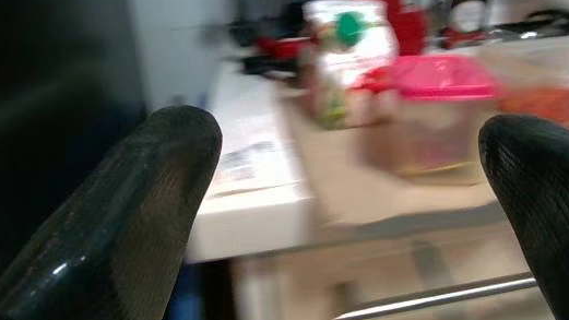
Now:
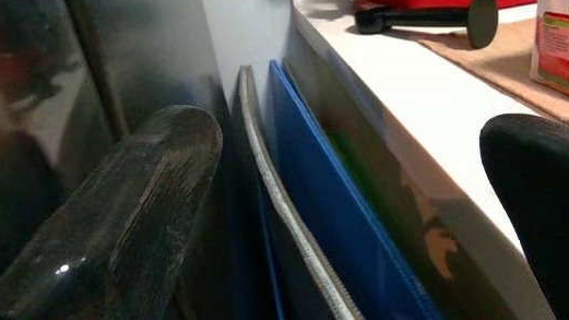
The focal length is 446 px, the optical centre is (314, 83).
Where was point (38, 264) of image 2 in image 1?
on the gripper
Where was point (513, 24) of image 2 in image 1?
hidden
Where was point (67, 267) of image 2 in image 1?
on the gripper
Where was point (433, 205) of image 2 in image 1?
hidden
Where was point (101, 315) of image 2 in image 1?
on the gripper
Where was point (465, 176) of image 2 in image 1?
hidden
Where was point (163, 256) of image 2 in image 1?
on the gripper
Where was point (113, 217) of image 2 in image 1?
on the gripper
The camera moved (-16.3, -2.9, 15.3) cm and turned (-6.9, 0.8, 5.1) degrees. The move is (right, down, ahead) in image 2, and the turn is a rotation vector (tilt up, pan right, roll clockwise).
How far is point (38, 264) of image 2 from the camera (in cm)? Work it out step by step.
Same point in image 1: it moves with the camera, so can't triangulate
Depth ≈ 5.6 cm
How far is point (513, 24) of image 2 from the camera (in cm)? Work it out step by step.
Same point in image 1: hidden, so can't triangulate
Depth ≈ 41.1 cm
